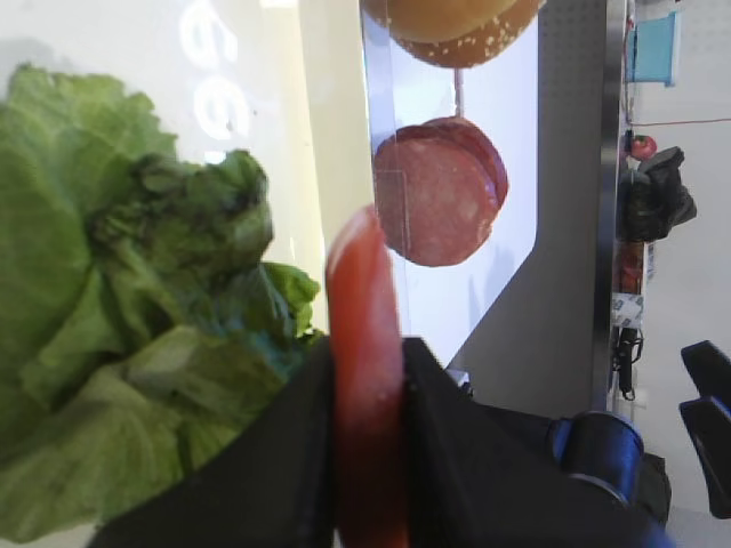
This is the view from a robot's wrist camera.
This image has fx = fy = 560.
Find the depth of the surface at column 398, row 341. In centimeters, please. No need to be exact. around 10 cm
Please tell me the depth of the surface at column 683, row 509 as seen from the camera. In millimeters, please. around 2009 mm
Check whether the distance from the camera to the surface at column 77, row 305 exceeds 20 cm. no
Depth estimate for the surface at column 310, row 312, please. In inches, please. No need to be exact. around 7 in
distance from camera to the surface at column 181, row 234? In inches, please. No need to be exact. around 5 in
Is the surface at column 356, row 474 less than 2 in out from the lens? no
